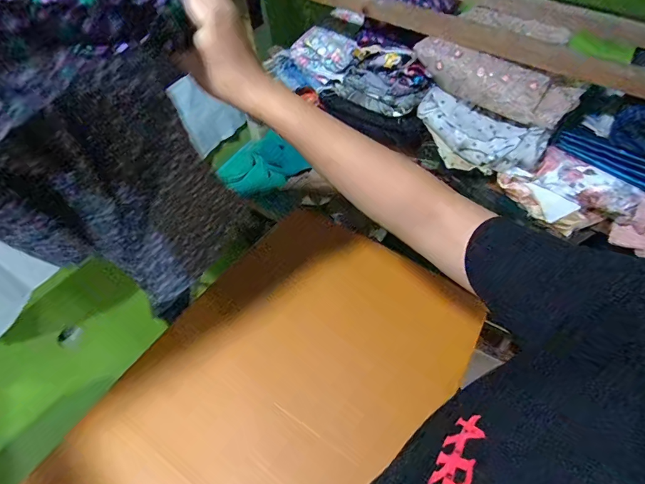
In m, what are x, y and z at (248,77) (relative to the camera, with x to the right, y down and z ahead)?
(-0.066, -0.147, 0.354)

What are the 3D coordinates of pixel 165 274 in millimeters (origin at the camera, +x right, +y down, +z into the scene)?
(-294, 61, 746)

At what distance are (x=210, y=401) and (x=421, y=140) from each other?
573mm

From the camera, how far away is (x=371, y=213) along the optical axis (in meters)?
0.40

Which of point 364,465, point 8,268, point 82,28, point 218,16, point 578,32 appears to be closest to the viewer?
point 82,28

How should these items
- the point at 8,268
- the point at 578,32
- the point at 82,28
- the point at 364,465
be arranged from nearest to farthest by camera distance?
1. the point at 82,28
2. the point at 364,465
3. the point at 578,32
4. the point at 8,268

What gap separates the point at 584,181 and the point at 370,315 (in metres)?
0.39

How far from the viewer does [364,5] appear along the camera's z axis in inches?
24.47

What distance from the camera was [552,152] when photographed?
1.978 ft

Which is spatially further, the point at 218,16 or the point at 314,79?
the point at 314,79

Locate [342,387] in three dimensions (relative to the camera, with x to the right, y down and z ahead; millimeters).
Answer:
(33, 239, 641)

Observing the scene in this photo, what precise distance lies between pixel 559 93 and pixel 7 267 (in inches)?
41.15

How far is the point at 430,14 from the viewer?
583 mm

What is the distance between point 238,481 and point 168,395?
0.581 ft

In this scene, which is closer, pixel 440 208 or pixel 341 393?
pixel 440 208

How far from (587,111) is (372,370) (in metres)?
0.52

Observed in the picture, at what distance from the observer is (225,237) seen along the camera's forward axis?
2.547 feet

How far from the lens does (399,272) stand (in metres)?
0.62

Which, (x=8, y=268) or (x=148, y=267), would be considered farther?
(x=8, y=268)

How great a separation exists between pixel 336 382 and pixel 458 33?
0.58m

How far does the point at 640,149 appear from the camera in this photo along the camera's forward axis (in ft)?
1.78

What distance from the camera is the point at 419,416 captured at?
0.60m

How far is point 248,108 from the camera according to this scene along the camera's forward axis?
36.5 cm
